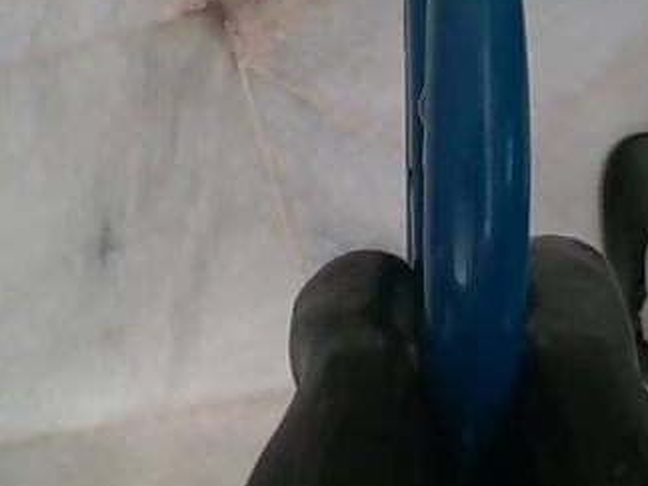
Operator: In this picture, how far from the camera is the surface at column 245, row 107? Roughly is fine. Spell it out.
Robot: Sixty-five centimetres
Operator: How far off is the surface at column 13, row 377 from whoever took this picture? Roughly is fine. Spell it out.
Robot: Seventy-three centimetres
Operator: Between the surface at column 245, row 107 and the surface at column 13, row 377, what's the distance? Roughly is fine. Spell it out.
Robot: Thirty-two centimetres
Operator: Where along the depth axis is the surface at column 521, row 283, counting from the camera? Roughly is fine. Spell it out.
Robot: Seven centimetres
